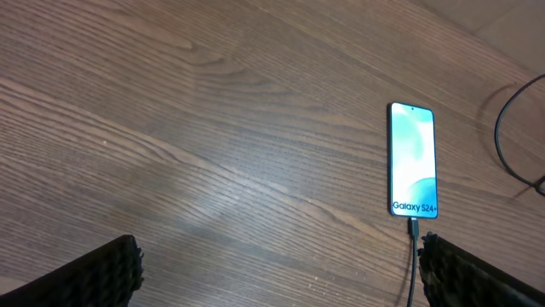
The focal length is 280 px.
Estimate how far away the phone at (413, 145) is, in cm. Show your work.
Physical size ≈ 15.6 cm
Edges: (413, 106), (413, 217)
Apparent size = 217 − 106 = 111 px
Depth = focal length × physical size ÷ apparent size = 280 × 15.6 ÷ 111 = 39.4 cm
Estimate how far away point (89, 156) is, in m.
0.274
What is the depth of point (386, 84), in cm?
40.1
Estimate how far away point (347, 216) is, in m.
0.344
